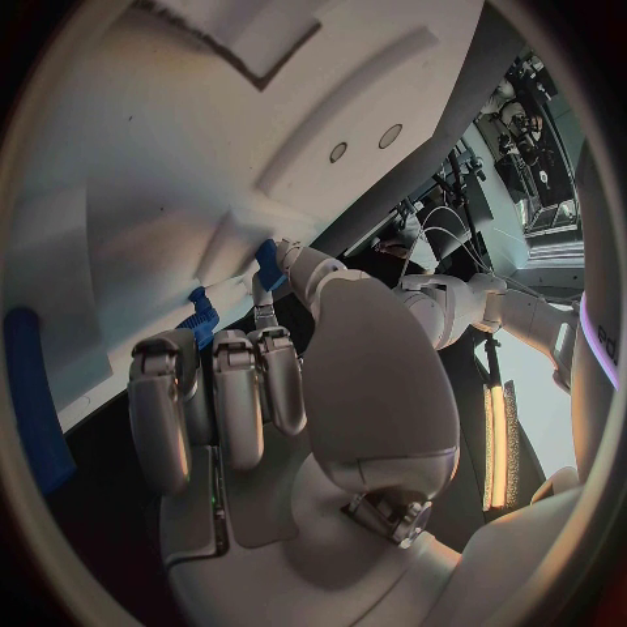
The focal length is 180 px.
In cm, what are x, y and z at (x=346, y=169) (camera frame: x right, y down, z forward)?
(2.7, -8.1, 10.7)

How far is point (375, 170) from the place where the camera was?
13.9 cm

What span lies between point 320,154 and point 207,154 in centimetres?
5.6

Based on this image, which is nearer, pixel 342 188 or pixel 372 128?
pixel 372 128

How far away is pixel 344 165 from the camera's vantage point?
0.10 meters

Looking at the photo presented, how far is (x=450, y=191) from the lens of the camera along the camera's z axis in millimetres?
532

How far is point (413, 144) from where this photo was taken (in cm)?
12.7

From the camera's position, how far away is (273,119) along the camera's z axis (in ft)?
0.17

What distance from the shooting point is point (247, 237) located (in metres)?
0.10

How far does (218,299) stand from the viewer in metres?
0.17

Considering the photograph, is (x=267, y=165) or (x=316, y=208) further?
(x=316, y=208)

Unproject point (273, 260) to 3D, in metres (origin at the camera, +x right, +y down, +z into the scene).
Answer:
(-0.024, -0.030, 0.121)

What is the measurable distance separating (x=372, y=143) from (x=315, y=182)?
0.152 feet

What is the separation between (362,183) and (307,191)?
0.266 feet

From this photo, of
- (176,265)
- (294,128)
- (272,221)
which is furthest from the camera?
(272,221)

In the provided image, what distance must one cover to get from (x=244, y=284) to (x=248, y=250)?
69 mm

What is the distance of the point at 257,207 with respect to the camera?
92 millimetres

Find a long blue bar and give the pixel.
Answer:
(32, 412)
